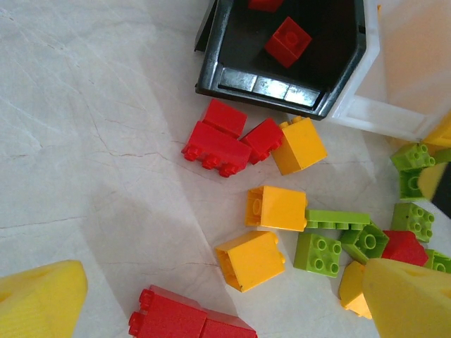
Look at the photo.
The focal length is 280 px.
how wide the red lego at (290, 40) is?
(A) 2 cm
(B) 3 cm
(B)
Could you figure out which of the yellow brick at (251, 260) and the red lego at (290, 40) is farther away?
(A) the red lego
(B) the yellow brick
(A)
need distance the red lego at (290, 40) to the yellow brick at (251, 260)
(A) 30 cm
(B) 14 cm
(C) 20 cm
(C)
